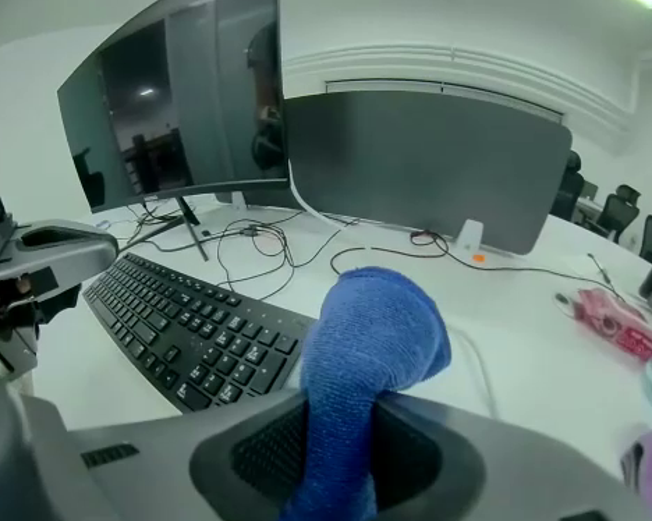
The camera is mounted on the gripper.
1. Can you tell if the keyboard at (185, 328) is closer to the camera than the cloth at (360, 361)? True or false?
false
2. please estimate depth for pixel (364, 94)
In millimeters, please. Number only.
303
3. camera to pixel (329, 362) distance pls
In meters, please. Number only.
0.087
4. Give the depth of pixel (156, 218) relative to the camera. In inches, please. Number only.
22.8
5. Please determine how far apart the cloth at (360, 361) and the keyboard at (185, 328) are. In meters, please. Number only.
0.197
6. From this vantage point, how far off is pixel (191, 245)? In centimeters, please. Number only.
39.2
